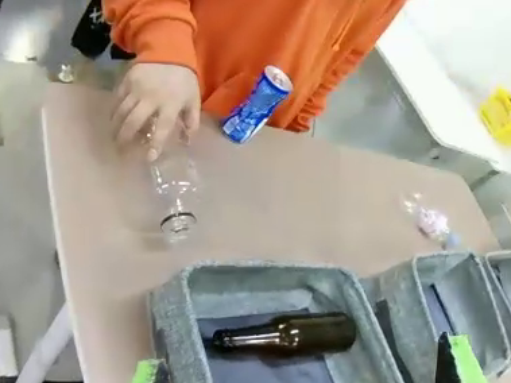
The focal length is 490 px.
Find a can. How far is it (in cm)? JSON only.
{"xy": [273, 88], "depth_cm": 69.1}
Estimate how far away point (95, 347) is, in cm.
45.2
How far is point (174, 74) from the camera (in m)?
0.55
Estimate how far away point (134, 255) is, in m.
0.54
